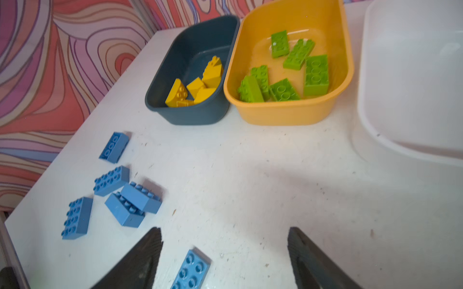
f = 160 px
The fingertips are 13 cm off the table.
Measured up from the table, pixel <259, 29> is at 3 cm.
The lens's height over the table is 23 cm.
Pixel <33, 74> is 13 cm above the table.
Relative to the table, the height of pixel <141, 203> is 3 cm.
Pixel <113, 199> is 3 cm above the table.
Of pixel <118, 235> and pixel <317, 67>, pixel <317, 67> is higher.
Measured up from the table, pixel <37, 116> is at 7 cm.
